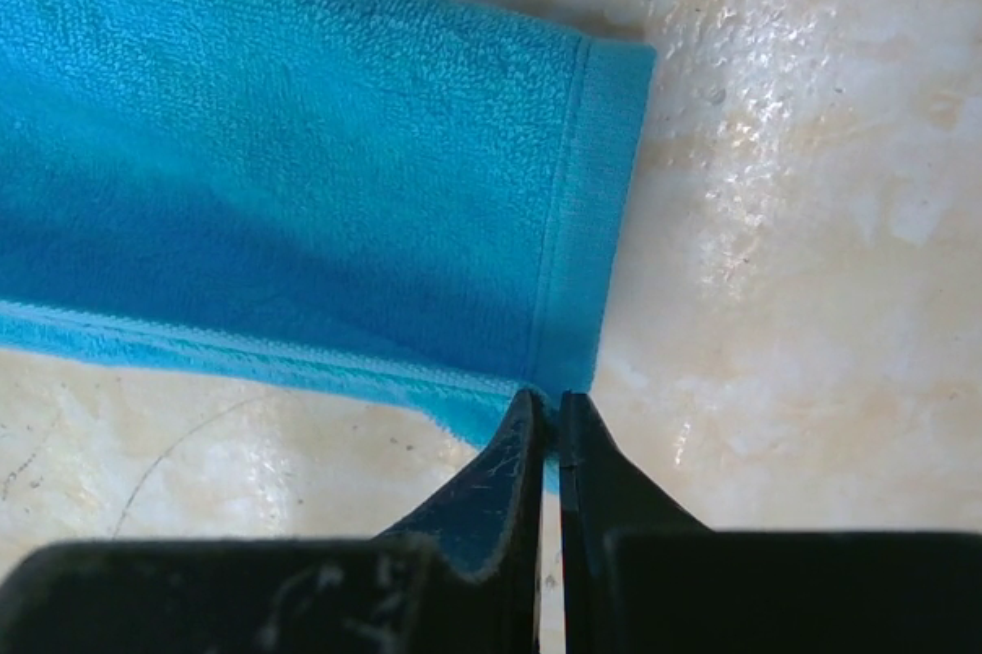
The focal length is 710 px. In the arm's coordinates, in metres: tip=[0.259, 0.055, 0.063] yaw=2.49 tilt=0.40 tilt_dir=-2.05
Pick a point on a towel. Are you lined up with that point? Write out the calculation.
Towel: at (260, 165)
Going straight down, the gripper lands at: (573, 321)
Gap right in the picture: about -0.076 m
Gap up in the picture: about 0.039 m
Picture right, in the arm's axes = (cos(yaw), sin(yaw)) = (cos(2.49), sin(2.49)) = (-0.795, 0.606)
Picture up, in the arm's axes = (-sin(yaw), cos(yaw)) = (-0.606, -0.795)
Move = gap right * picture right + gap up * picture up = -0.076 * (-0.795, 0.606) + 0.039 * (-0.606, -0.795) = (0.037, -0.077) m
Goal = tip + move = (0.259, 0.055) + (0.037, -0.077) = (0.296, -0.022) m
Length of the move = sqrt(0.037^2 + (-0.077)^2) = 0.085 m
Lined up (within 0.02 m)? 0.085 >= 0.02, so no
